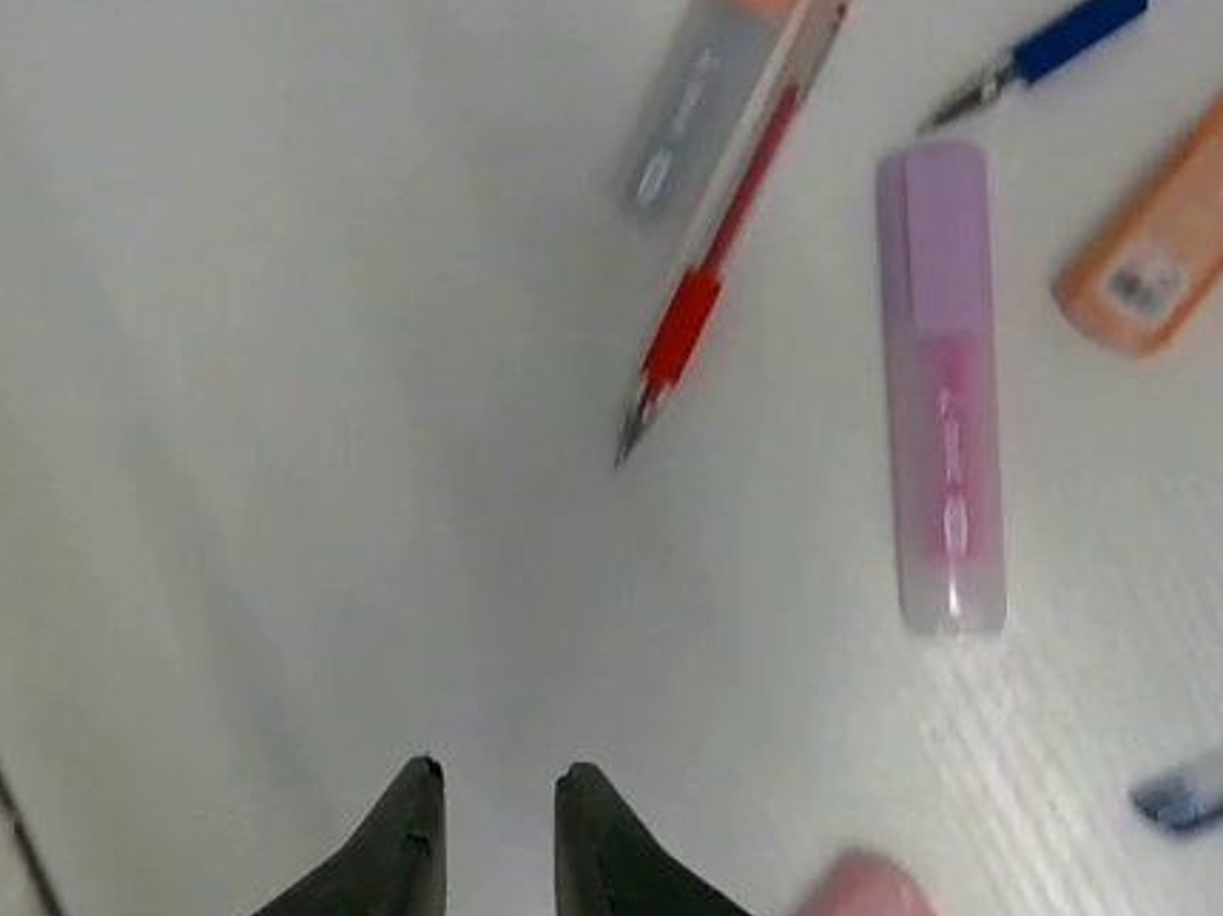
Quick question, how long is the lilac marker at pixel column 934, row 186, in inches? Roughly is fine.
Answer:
5 inches.
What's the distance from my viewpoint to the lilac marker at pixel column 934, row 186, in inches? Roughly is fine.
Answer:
10 inches.
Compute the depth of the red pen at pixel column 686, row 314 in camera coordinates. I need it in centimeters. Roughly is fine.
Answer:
29 centimeters.
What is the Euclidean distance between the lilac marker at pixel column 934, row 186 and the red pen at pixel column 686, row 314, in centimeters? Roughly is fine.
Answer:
6 centimeters.
